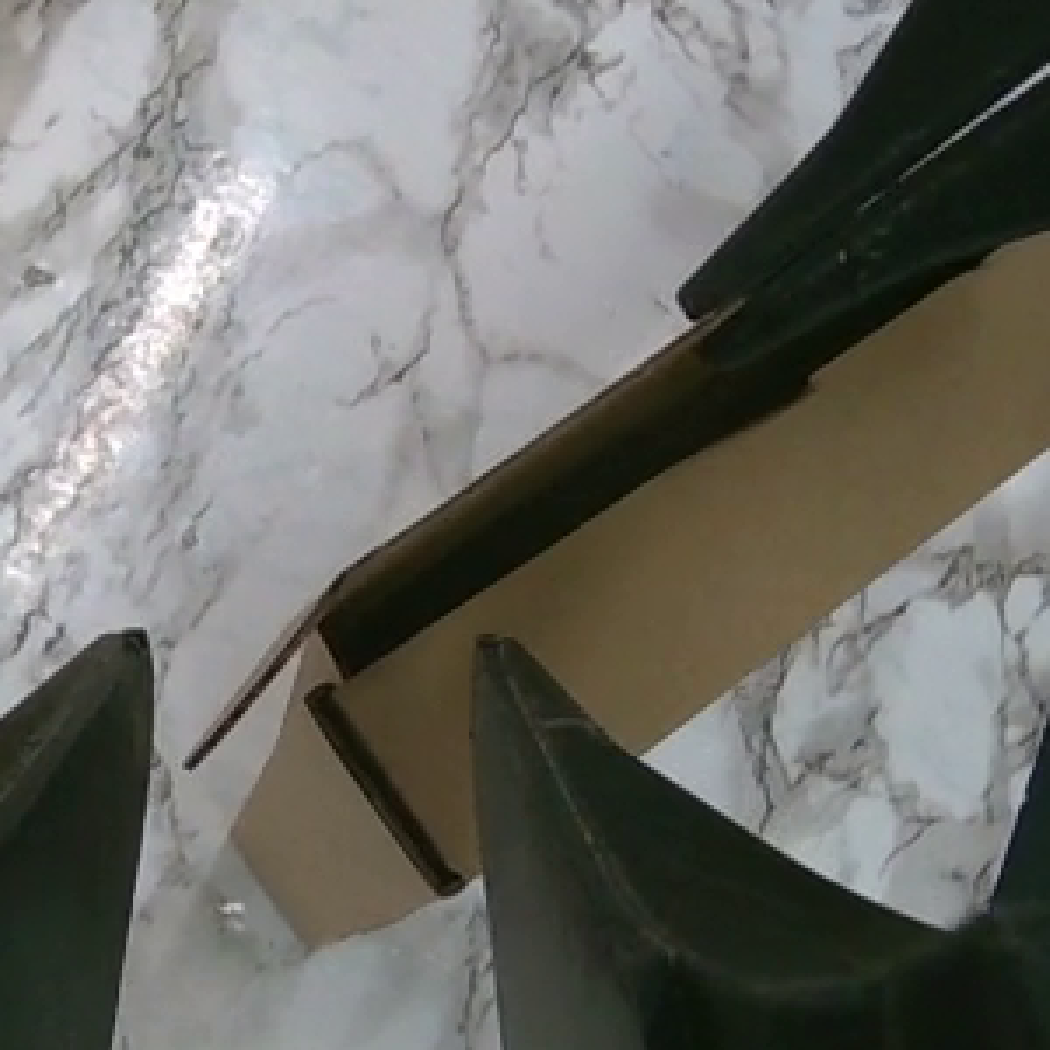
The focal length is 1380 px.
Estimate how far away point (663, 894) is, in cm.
7.9
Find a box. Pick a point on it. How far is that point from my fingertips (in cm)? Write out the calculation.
Where the fingertips would meet: pixel (307, 666), depth ≈ 14.9 cm
Box: pixel (656, 547), depth ≈ 18.9 cm
Ahead = object depth − fingertip depth = 18.9 − 14.9 = 4.0 cm
Right of the fingertips ≈ 4.6 cm
Down from the fingertips ≈ -1.1 cm
Distance = √(ahead² + right² + down²) = √(4.0² + 4.6² + (-1.1)²) = 6.2 cm
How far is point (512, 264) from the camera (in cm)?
34.7
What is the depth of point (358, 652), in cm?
17.9
